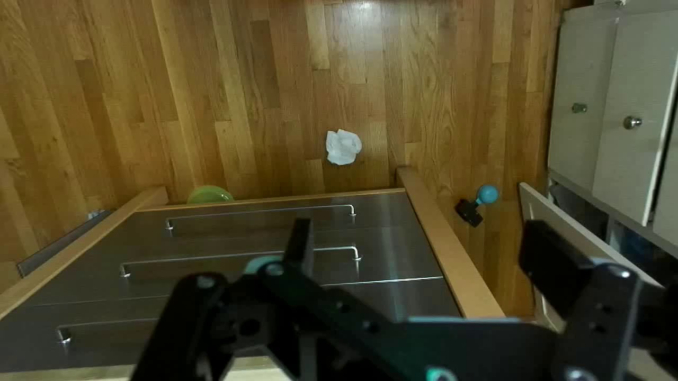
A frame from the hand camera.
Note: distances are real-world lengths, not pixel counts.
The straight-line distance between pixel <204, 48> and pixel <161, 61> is 0.5 feet.
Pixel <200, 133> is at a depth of 4.3 feet.
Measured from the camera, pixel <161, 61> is 4.0 feet away.
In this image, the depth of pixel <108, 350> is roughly 2.0 feet.
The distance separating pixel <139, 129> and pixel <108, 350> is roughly 2.9 feet.
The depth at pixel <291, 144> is 4.3 feet.
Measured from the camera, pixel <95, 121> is 4.2 feet away.
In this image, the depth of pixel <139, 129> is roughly 4.2 feet.
